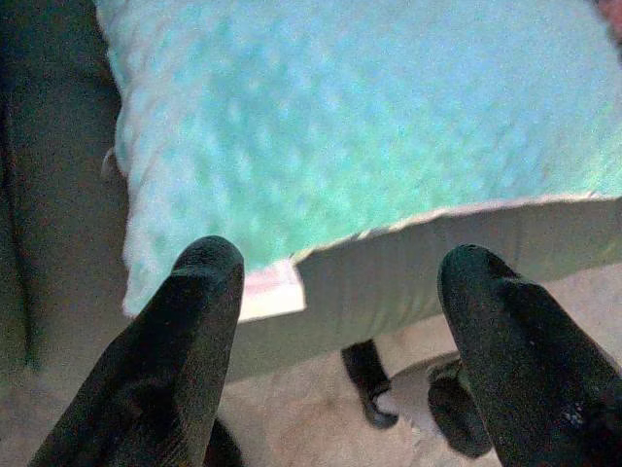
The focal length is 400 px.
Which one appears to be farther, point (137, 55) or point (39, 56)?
point (39, 56)

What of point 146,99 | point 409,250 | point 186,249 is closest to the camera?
point 186,249

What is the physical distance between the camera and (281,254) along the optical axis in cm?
19.5

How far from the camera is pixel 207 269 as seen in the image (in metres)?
0.086

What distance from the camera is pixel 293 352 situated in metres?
0.281

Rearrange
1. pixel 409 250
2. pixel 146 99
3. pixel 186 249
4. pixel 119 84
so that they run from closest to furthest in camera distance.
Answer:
pixel 186 249 < pixel 146 99 < pixel 119 84 < pixel 409 250

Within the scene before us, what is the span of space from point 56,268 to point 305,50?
18.1 cm

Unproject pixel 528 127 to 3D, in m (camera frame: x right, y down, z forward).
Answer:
(0.133, -0.066, 0.245)

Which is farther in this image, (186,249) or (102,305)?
(102,305)

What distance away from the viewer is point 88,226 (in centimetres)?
22.7

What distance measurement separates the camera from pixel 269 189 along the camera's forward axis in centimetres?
18.5

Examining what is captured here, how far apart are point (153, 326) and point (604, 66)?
1.121 feet

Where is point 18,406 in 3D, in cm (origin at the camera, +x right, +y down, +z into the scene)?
(-42.6, 24.7, 55.9)

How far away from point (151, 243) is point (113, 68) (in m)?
0.125

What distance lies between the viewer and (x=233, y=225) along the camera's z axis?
0.182 metres

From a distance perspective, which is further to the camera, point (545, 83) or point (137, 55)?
point (545, 83)

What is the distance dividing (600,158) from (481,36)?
12.3 cm

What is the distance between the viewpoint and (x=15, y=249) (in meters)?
0.210

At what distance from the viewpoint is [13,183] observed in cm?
22.2

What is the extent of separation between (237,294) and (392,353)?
683 mm

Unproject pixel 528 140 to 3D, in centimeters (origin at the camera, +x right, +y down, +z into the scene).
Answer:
(13.3, -5.8, 24.6)

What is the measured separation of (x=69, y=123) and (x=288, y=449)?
600mm

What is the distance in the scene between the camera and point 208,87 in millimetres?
185
